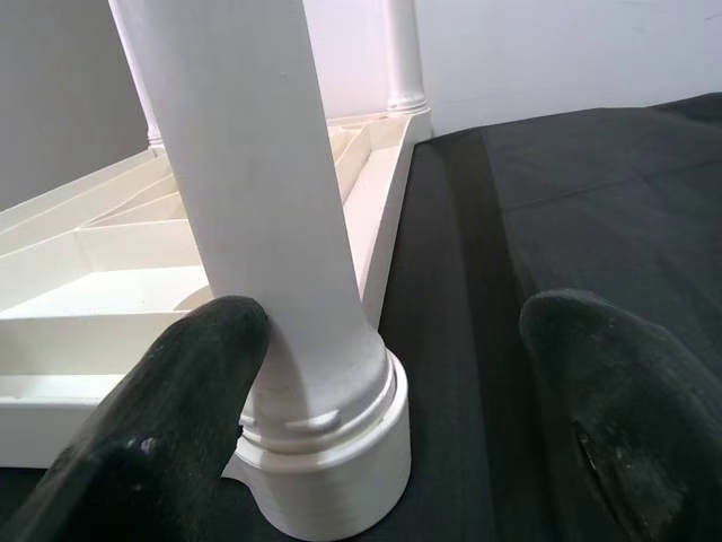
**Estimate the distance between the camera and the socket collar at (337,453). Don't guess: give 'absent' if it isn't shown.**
approximately 10.8 cm

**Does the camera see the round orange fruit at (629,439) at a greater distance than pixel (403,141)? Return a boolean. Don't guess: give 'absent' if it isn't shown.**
absent

